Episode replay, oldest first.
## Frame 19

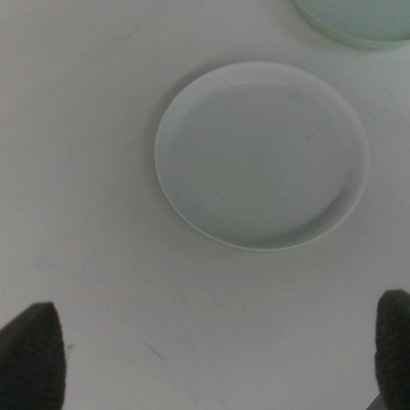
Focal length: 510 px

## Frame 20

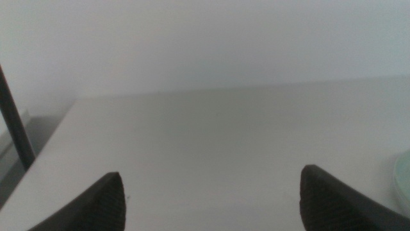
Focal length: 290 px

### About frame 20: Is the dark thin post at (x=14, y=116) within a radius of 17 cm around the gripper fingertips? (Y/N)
N

